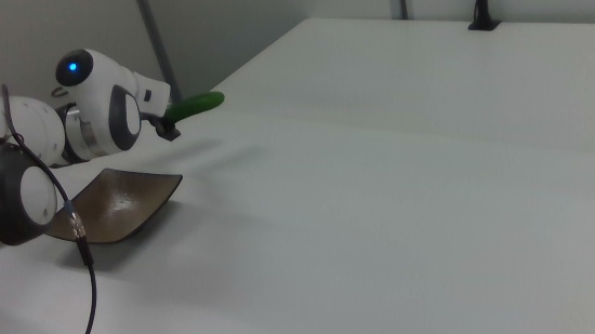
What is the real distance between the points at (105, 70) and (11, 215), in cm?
44.4
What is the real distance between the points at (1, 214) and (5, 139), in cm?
13.2
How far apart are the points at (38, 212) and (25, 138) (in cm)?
14.3
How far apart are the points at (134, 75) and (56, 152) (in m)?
0.351
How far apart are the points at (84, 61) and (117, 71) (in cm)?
6.5
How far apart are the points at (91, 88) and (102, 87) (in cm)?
1.9
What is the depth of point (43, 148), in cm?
87.5
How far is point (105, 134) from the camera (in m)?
1.099
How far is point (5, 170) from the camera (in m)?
0.730
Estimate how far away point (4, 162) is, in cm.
74.0
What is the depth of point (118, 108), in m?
1.110
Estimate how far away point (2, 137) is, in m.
0.802
